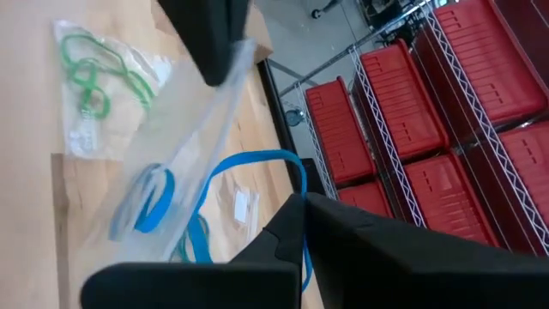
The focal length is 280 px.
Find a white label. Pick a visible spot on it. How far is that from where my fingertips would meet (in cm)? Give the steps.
Where the fingertips would meet: at (303, 203), depth ~ 10.9 cm
White label: at (241, 200), depth ~ 40.4 cm
Forward = object depth - fingertip depth = 40.4 - 10.9 = 29.5 cm
Right of the fingertips ~ -6.1 cm
Down from the fingertips ~ 4.6 cm
Distance = sqrt(forward**2 + right**2 + down**2) = sqrt(29.5**2 + (-6.1)**2 + 4.6**2) = 30.5 cm
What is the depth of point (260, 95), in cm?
55.3
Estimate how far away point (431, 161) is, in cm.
112.2
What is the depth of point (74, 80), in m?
0.284
